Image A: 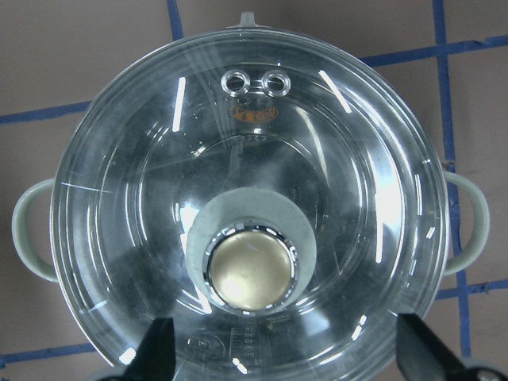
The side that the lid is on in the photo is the left.
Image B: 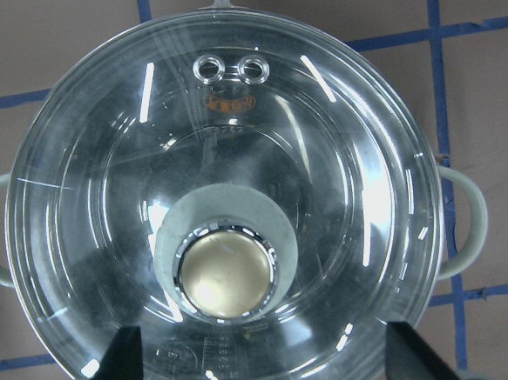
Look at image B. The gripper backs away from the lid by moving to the right.
